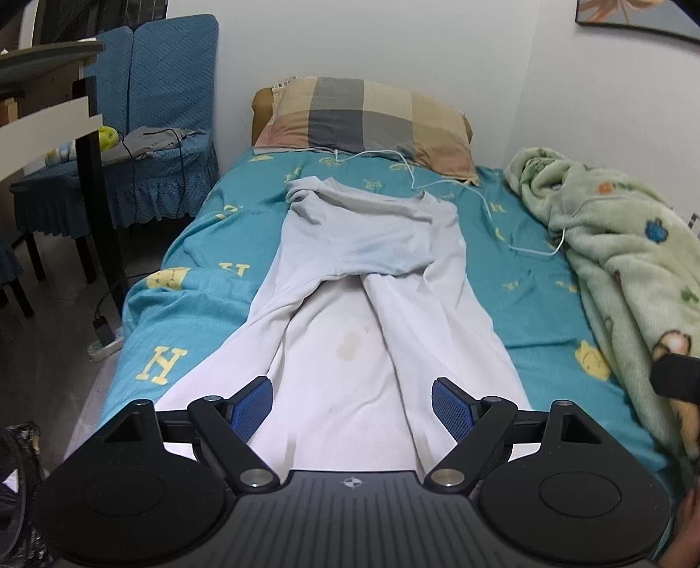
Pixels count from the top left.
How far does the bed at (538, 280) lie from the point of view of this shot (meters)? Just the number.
0.526
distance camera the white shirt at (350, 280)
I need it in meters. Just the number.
0.380
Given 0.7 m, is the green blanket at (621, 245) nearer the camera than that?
yes
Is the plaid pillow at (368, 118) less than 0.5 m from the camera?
no
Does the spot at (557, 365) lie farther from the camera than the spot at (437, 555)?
yes
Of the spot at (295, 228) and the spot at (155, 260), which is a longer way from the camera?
spot at (155, 260)
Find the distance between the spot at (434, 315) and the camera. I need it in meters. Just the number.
0.323
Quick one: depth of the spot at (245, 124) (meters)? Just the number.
1.119
